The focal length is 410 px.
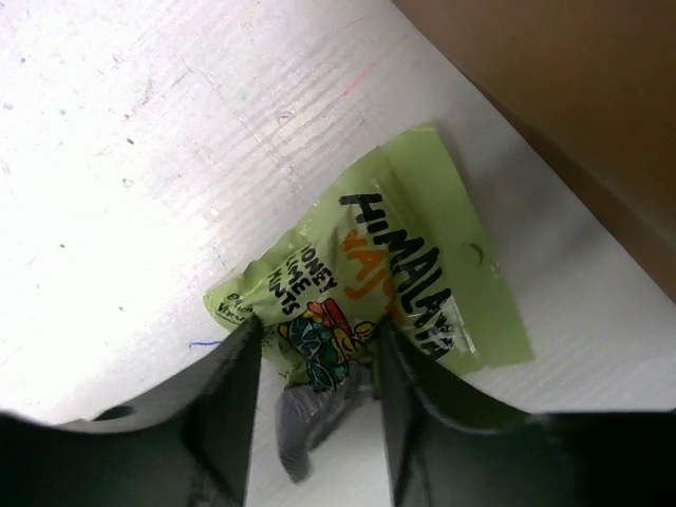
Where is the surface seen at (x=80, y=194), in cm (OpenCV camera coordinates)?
(-9.1, -2.1, 14.0)

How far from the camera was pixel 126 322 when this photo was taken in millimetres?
148

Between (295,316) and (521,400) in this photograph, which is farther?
(521,400)

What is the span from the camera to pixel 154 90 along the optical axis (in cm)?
13.3

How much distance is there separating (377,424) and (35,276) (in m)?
0.14

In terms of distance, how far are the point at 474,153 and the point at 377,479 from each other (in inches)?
5.00

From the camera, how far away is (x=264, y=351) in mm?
137

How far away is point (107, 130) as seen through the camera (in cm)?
13.6

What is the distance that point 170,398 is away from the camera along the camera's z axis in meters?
0.08

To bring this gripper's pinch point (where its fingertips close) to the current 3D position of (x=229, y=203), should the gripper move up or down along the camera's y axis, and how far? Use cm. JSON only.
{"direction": "up", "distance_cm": 4.3}

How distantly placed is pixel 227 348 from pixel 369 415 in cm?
6.7

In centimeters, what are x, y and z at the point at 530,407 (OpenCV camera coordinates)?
(7.0, 5.7, 15.4)

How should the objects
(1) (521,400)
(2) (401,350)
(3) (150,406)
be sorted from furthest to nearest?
1. (1) (521,400)
2. (2) (401,350)
3. (3) (150,406)

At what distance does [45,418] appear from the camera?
0.15 metres

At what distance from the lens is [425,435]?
7.2 cm

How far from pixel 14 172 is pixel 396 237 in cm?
13.1

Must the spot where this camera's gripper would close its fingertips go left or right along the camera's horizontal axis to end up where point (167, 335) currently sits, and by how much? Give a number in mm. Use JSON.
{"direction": "left", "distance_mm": 56}

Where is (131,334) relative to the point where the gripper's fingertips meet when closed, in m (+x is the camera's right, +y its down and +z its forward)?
(-0.070, 0.004, 0.001)

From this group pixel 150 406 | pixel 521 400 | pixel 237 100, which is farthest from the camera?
pixel 521 400

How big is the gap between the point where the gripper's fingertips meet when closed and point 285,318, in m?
0.02

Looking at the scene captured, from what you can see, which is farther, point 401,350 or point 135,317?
point 135,317

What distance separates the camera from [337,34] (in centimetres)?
12.8

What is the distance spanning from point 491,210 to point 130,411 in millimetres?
118

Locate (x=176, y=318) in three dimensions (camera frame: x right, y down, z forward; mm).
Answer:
(-61, 22, 148)

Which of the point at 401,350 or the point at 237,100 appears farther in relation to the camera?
the point at 237,100

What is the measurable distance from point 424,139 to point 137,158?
9.5 centimetres

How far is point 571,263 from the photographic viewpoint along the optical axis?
14.2 centimetres
